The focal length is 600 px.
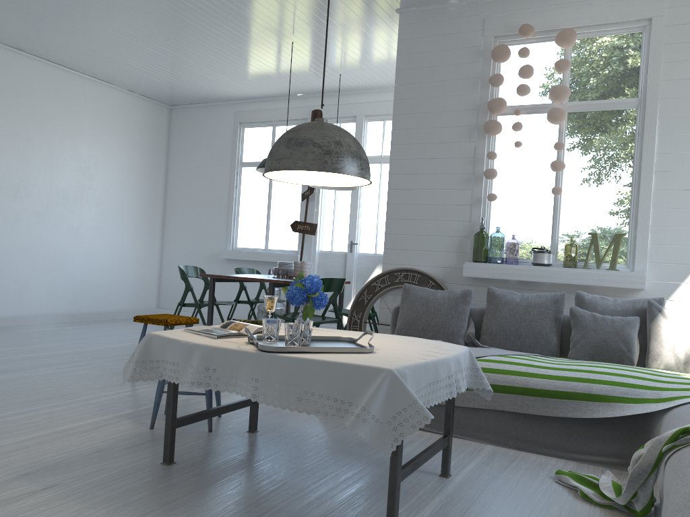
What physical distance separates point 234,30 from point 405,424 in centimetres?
555

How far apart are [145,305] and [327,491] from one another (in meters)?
7.94

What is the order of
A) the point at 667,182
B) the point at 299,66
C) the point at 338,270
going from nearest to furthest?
the point at 667,182 → the point at 299,66 → the point at 338,270

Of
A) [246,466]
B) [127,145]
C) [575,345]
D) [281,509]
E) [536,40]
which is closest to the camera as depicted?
[281,509]

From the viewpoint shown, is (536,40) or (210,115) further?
(210,115)

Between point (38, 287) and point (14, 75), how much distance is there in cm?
286

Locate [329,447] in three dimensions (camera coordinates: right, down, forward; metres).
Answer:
(-0.09, 1.10, 3.67)

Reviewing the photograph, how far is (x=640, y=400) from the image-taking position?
360 cm

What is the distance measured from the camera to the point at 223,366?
2.81m

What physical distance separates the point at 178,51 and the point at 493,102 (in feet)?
14.0

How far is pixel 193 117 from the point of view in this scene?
10.2 metres

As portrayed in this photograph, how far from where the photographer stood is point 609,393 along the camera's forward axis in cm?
370

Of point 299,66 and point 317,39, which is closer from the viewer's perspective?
point 317,39

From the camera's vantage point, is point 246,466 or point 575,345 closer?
point 246,466

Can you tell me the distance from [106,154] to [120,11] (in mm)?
3317

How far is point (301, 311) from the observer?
3216 mm

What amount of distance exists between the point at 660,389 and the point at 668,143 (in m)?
2.22

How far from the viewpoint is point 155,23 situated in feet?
21.9

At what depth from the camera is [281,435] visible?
3855mm

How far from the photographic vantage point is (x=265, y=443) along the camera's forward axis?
367cm

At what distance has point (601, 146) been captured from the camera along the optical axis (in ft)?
16.8

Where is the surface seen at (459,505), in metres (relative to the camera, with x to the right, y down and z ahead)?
(0.55, 1.15, 2.90)

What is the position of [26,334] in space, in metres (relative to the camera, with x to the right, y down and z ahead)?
(-3.95, 0.81, 7.42)
